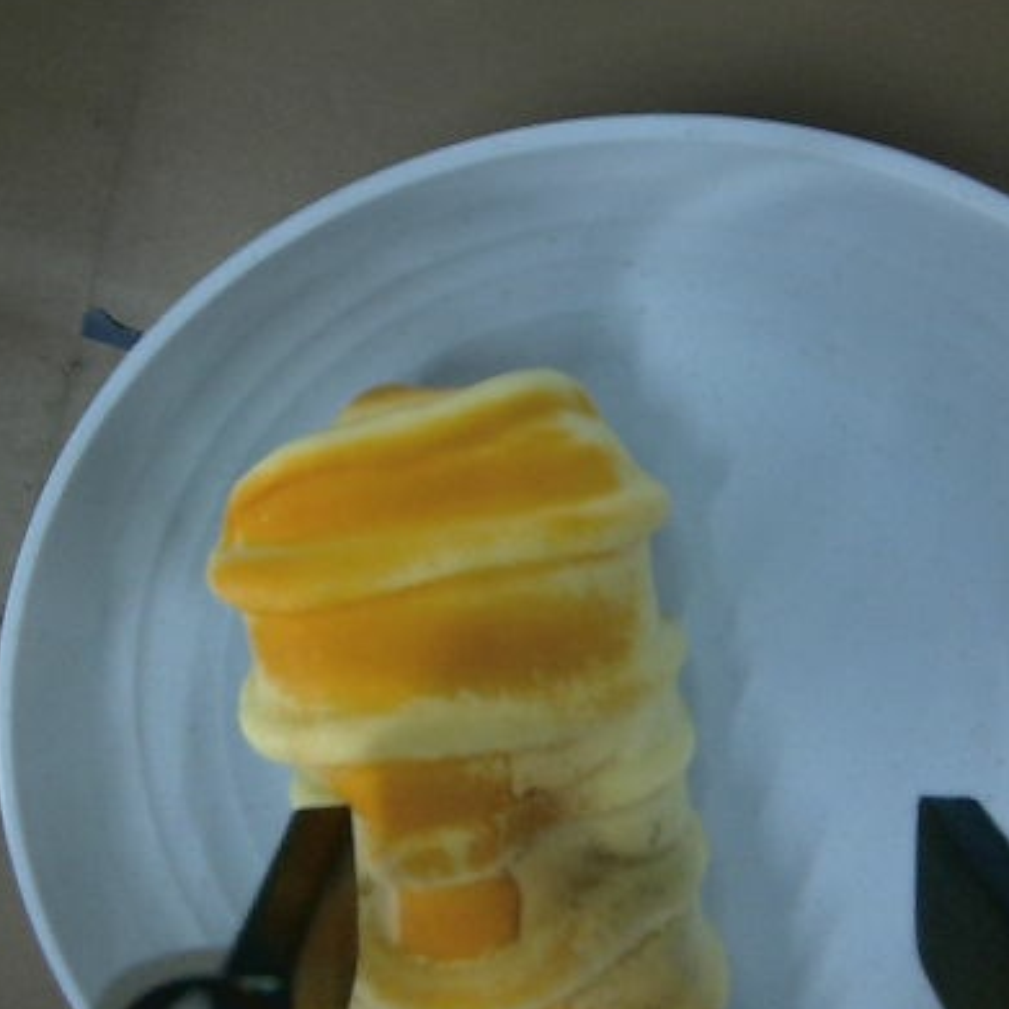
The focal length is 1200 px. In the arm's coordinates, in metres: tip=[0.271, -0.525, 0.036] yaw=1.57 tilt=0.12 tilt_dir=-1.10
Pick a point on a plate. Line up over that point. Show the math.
Plate: pixel (992, 548)
Spot straight below the gripper: (630, 842)
Offset right in the image ≈ 0.055 m
Offset up in the image ≈ 0.031 m
Image right, in the arm's axes = (cos(yaw), sin(yaw)) = (cos(1.57), sin(1.57)) = (0.001, 1.000)
Image up, in the arm's axes = (-sin(yaw), cos(yaw)) = (-1.000, 0.001)
Move = offset right * image right + offset up * image up = 0.055 * (0.001, 1.000) + 0.031 * (-1.000, 0.001) = (-0.031, 0.055) m
Goal = tip + move = (0.271, -0.525) + (-0.031, 0.055) = (0.240, -0.470) m
Length of the move = sqrt((-0.031)^2 + 0.055^2) = 0.063 m
Lined up before the move (within 0.02 m)? 0.063 >= 0.02, so no
